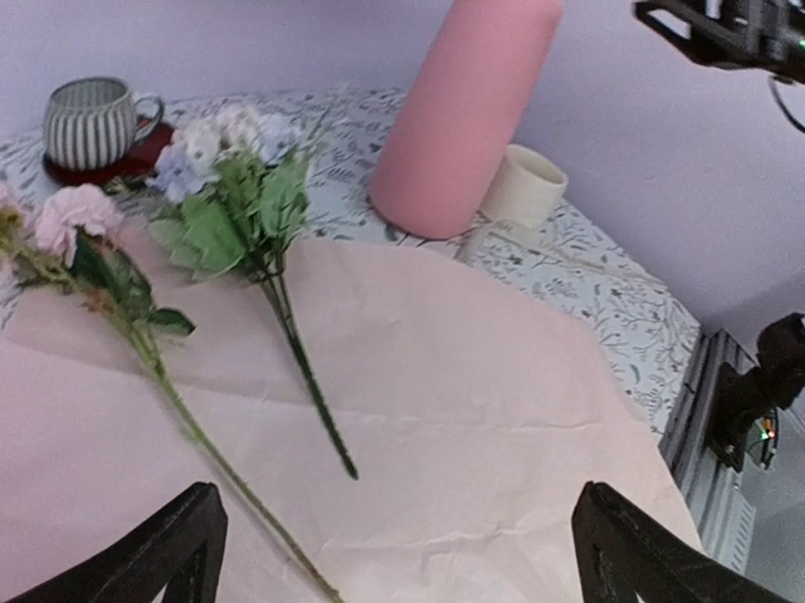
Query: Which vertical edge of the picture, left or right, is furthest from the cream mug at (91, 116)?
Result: right
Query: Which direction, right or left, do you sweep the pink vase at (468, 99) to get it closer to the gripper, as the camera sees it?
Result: left
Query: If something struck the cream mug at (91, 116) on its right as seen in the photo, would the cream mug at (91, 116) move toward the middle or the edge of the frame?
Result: the edge
